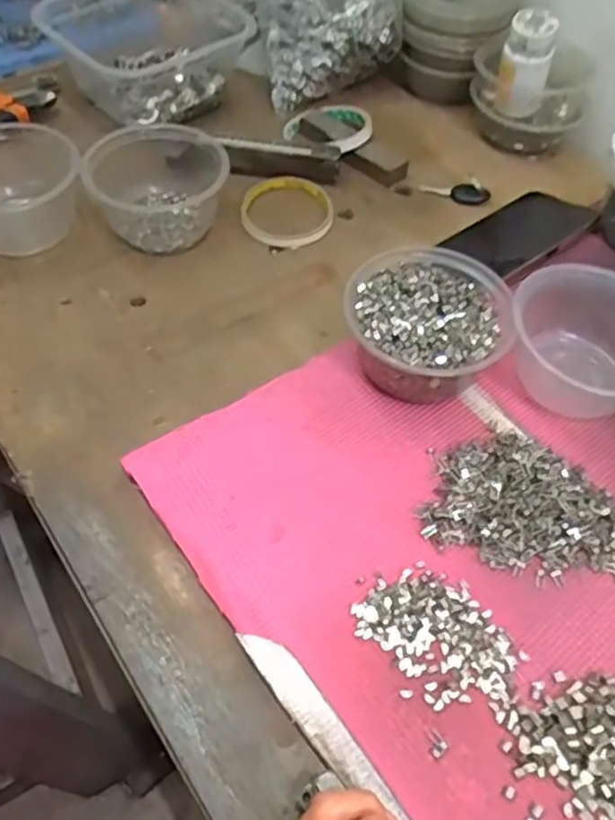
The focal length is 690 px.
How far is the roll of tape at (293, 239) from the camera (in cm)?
62.4
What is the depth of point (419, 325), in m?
0.466
